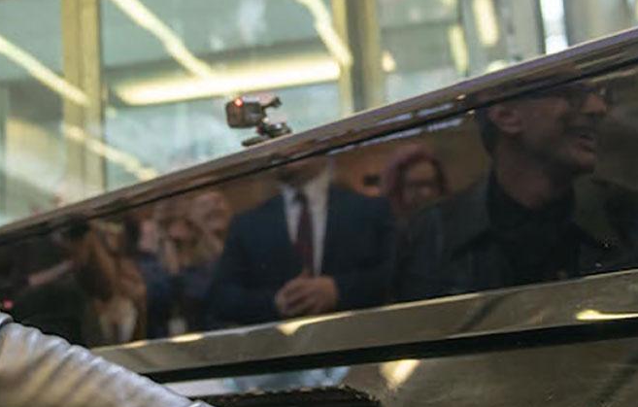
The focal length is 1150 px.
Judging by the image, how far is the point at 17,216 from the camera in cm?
469

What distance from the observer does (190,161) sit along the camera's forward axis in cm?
473

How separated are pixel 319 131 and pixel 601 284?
0.67 meters

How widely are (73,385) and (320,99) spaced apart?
3392 mm

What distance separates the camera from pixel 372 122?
2212 mm

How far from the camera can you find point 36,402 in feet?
3.85

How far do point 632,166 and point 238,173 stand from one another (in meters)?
0.89

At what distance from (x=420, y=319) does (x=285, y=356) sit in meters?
0.30

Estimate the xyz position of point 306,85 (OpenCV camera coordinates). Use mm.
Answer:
(-52, -465, 4571)

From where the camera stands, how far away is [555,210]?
2.00 m

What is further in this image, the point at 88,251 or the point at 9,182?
the point at 9,182

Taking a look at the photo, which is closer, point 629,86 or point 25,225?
point 629,86

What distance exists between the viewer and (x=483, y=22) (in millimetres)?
4409

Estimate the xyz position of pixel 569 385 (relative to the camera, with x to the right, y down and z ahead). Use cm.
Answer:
(37, 27, 178)

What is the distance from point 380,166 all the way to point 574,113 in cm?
42

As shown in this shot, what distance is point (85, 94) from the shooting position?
478 centimetres

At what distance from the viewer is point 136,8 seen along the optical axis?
4758 millimetres

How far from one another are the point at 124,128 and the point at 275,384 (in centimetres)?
267

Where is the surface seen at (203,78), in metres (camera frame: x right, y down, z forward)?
(-0.48, -0.52, 4.79)

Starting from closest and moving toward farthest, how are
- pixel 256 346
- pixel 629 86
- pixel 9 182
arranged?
1. pixel 629 86
2. pixel 256 346
3. pixel 9 182

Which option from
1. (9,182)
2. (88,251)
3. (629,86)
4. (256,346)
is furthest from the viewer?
(9,182)

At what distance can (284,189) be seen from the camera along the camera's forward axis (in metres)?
2.42

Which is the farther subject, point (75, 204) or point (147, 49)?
point (147, 49)
